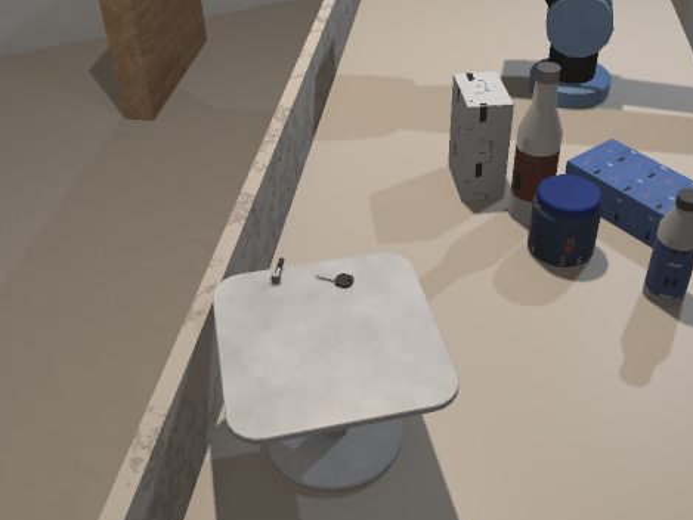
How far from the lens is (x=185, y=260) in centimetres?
257.9

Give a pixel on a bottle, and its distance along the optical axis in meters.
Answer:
[676, 250], 0.953 meters

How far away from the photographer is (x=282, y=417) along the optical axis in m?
0.707

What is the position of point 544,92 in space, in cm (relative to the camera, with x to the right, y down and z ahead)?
(25.4, -21.5, 102.9)

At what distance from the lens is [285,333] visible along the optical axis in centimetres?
78.5

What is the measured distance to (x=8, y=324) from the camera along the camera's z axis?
2.385 m

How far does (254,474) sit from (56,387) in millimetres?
1509

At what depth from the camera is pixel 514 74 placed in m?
1.500

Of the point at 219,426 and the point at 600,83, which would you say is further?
the point at 600,83

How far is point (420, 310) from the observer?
31.57 inches

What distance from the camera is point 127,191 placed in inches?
113.43

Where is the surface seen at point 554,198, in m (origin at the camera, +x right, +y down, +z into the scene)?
(0.267, -0.078, 1.031)

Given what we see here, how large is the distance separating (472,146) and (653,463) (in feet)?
1.630

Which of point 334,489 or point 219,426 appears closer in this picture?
point 334,489

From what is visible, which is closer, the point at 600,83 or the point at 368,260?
the point at 368,260

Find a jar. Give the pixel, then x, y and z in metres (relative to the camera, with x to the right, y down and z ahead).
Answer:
[565,220], at (0.278, -0.050, 1.022)

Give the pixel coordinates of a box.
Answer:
[636,188]

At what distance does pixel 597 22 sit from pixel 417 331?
2.526 ft

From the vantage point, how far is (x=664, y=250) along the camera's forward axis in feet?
3.162

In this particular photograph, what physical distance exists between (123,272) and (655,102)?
170.3cm
